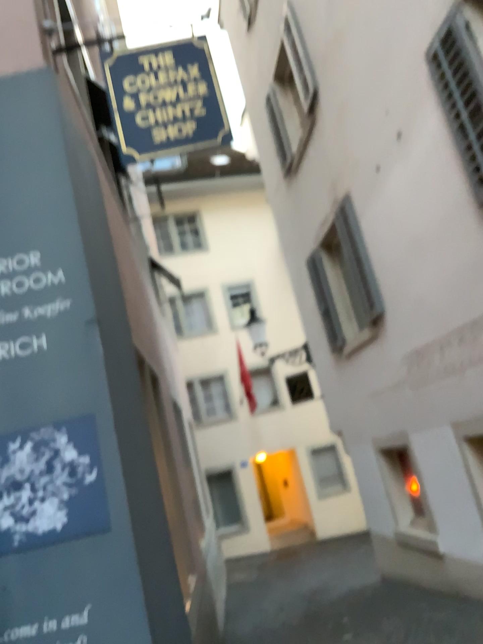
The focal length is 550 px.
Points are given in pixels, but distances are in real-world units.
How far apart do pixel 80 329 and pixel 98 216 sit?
3.36ft

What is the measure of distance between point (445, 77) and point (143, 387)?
11.3 ft

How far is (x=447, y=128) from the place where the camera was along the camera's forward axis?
4.30 metres

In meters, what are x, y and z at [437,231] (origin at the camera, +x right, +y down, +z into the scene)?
(1.73, -0.73, 4.78)

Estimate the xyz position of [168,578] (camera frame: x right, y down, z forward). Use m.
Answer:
(-0.37, 1.38, 2.85)

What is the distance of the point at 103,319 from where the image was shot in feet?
8.85

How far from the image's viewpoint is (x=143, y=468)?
9.32 ft

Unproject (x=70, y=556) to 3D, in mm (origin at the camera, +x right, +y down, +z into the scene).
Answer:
(-715, 1014, 2295)

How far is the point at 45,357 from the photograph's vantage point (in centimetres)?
256

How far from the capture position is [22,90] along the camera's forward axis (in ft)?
9.77

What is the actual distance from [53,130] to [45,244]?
25.6 inches

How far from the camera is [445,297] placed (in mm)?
4879

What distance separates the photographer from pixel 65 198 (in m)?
2.81

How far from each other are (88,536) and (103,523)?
0.26 ft

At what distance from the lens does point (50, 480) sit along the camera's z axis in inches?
93.9

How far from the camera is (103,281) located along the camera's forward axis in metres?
2.94

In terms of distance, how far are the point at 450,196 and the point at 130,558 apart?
12.2 ft
